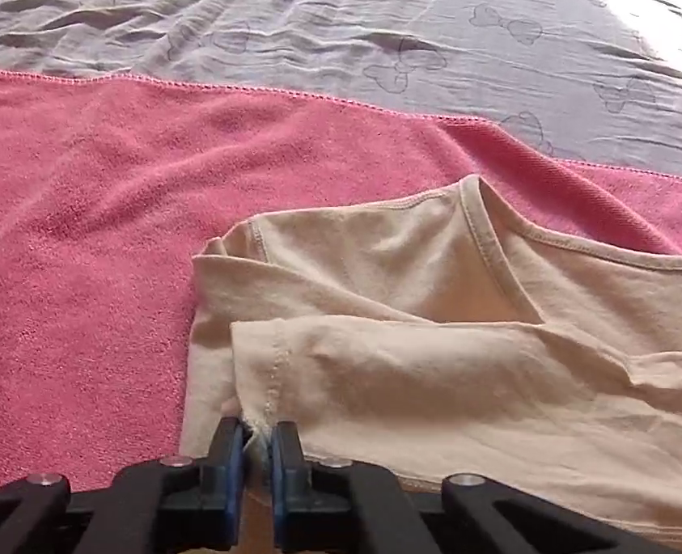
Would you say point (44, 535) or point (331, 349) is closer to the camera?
point (44, 535)

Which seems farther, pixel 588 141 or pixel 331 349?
pixel 588 141

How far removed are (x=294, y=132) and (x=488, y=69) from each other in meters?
0.147

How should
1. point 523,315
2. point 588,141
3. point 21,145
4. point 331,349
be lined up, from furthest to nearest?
point 588,141, point 21,145, point 523,315, point 331,349

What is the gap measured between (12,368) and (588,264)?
26.3 centimetres

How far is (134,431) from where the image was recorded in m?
0.212

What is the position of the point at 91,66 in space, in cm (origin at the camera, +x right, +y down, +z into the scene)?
(-15.0, -13.1, 33.4)

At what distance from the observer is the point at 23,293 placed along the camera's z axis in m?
0.237

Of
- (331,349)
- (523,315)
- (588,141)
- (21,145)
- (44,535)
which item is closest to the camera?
(44,535)

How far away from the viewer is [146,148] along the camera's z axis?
296 mm

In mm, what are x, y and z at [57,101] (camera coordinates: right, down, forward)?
(-161, -103, 311)

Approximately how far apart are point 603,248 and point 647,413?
0.091 meters

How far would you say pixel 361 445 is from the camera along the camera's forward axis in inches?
7.08

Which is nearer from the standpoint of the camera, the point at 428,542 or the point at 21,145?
the point at 428,542

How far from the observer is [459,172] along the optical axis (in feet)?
1.008

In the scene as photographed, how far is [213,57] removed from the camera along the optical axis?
0.346 metres

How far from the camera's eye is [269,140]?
303mm

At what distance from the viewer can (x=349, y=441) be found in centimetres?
17.9

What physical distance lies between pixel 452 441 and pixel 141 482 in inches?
4.83

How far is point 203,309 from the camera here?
232mm

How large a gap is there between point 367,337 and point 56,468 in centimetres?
12.4

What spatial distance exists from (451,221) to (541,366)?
80mm

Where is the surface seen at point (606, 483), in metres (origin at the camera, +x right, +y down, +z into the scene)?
(0.094, 0.070, 0.187)
